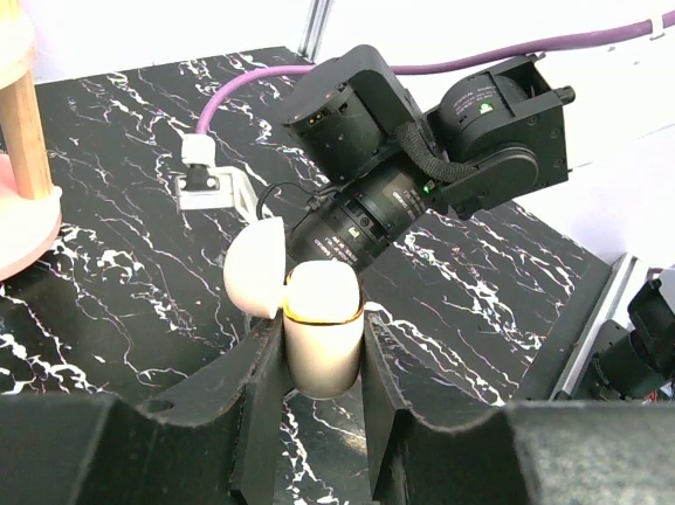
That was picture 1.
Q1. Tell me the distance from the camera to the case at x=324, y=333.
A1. The case at x=324, y=333 sits about 11.7 cm away.

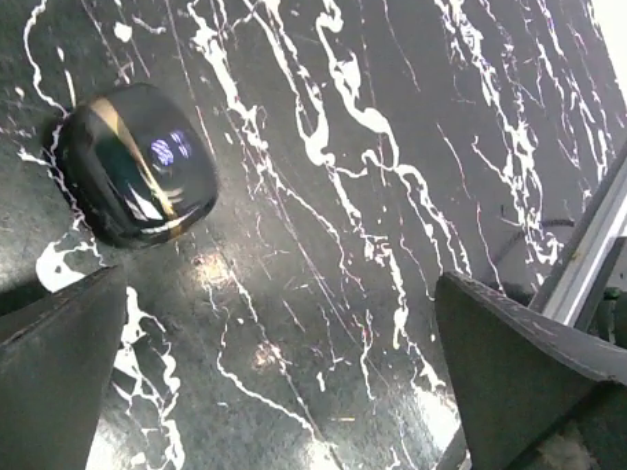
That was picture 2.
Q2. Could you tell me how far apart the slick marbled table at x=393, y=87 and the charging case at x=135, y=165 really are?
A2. ~18.1 cm

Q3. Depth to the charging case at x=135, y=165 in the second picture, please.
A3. That's 16.3 cm.

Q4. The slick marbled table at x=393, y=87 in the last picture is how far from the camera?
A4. The depth is 30.1 cm.

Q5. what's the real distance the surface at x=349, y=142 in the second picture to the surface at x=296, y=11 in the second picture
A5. That's roughly 6.8 cm.

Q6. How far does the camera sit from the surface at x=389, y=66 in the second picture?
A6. The surface at x=389, y=66 in the second picture sits about 30.0 cm away.

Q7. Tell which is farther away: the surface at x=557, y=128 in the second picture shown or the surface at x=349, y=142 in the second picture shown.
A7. The surface at x=557, y=128 in the second picture shown, by depth.

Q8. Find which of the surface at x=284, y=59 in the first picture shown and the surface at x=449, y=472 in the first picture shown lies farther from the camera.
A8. The surface at x=284, y=59 in the first picture shown is farther.

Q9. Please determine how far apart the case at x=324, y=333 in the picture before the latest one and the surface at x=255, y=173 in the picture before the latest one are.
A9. About 52.3 cm apart.

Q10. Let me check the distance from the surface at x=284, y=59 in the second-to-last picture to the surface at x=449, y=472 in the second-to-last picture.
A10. I get 93.3 cm.

